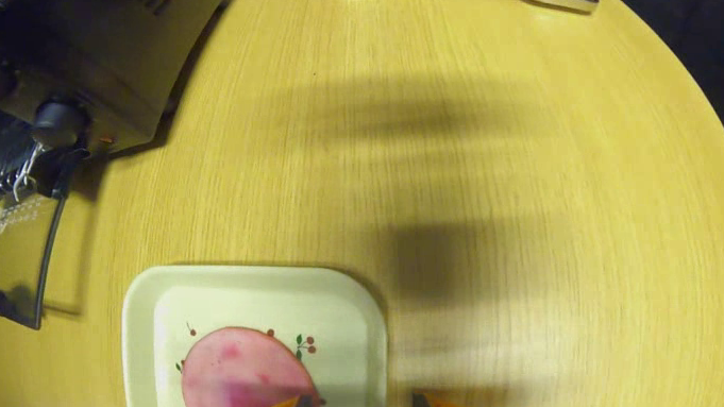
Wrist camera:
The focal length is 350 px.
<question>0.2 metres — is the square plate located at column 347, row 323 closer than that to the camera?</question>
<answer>yes</answer>
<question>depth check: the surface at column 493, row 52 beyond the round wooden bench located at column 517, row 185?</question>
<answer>yes</answer>
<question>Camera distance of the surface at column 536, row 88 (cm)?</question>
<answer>Roughly 18.0 centimetres.</answer>
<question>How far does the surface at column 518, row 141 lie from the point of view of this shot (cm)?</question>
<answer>17.0 centimetres or so.</answer>
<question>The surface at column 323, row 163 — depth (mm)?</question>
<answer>That's 185 millimetres.</answer>
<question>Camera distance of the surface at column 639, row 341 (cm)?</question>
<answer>It's 12.2 centimetres away.</answer>
